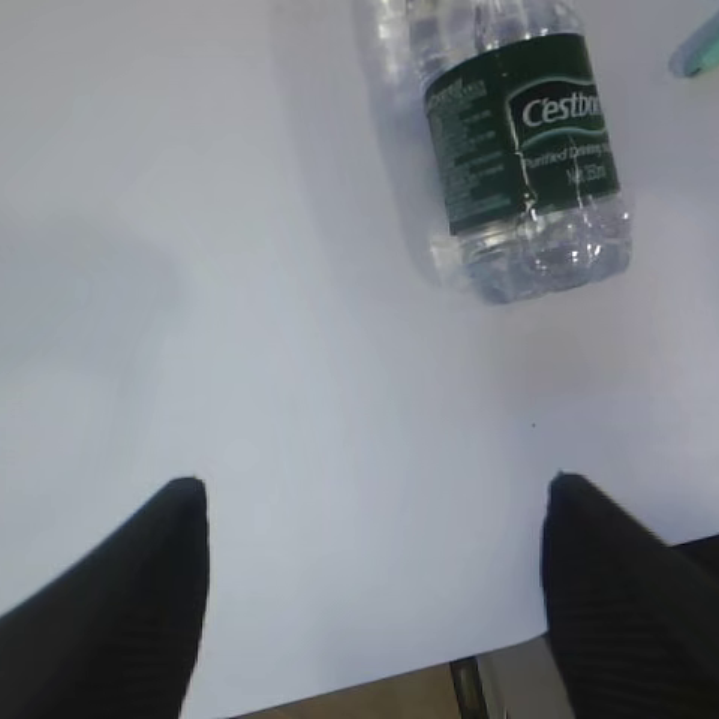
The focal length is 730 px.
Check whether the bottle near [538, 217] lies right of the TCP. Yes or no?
yes
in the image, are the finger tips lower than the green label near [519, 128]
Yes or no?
yes
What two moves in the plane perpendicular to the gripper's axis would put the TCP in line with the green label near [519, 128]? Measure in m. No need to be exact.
right by 0.05 m, then up by 0.05 m
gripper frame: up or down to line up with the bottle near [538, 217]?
up
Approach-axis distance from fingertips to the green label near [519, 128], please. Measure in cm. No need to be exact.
15 cm
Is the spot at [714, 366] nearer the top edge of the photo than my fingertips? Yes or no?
yes
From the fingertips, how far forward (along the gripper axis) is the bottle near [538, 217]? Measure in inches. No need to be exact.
6 in
